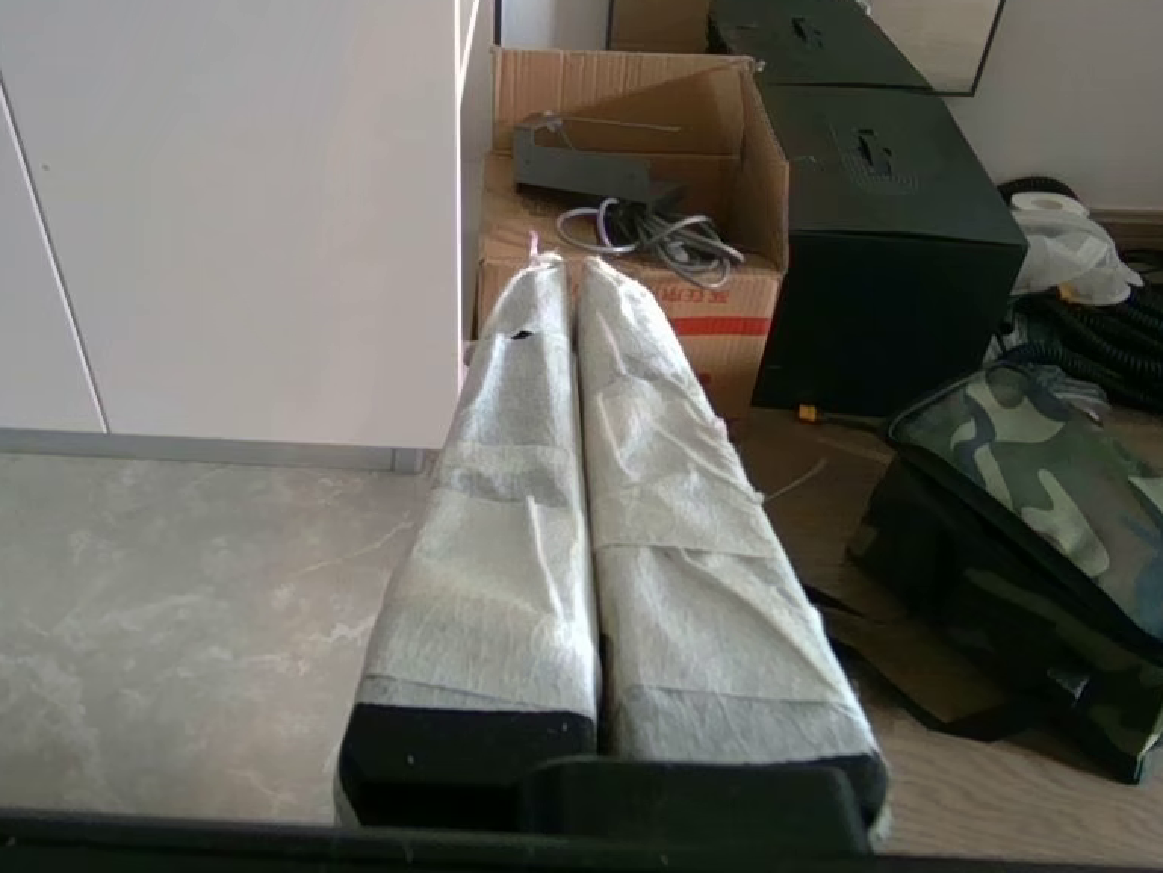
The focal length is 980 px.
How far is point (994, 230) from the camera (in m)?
1.02
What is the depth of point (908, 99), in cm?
126.8
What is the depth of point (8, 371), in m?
0.94
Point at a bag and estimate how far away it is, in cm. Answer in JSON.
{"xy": [1116, 598], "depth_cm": 75.2}
